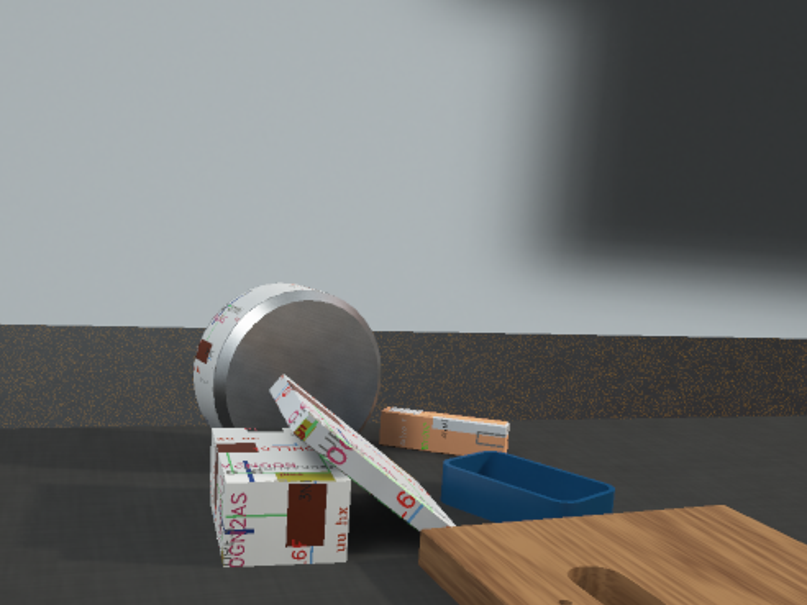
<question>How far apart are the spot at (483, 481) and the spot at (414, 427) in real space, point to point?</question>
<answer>4.0 inches</answer>
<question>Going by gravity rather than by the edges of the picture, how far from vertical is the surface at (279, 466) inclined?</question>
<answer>90°</answer>
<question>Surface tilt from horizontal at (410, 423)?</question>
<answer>88°</answer>
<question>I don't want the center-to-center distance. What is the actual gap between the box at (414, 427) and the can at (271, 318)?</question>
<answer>0.8 inches</answer>
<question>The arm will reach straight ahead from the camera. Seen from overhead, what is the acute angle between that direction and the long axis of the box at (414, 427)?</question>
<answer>75°</answer>
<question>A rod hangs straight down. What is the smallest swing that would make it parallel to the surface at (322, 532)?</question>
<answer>0°</answer>
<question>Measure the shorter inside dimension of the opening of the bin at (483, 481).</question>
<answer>1.4 inches</answer>
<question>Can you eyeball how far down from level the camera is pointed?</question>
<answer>7°</answer>
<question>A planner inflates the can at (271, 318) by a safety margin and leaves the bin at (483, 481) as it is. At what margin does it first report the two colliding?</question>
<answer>2.2 inches</answer>
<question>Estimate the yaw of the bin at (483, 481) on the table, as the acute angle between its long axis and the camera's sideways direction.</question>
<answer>45°</answer>
